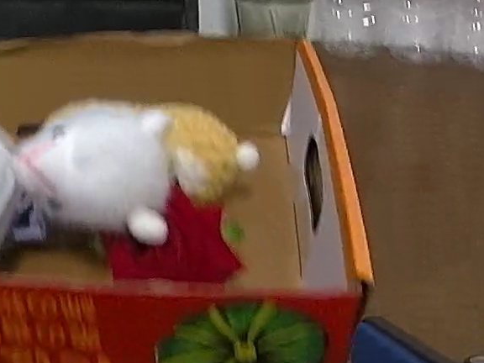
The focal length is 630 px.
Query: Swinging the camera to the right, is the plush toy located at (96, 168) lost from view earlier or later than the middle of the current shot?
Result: earlier
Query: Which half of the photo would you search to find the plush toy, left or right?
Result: left
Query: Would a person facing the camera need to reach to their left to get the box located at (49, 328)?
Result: no
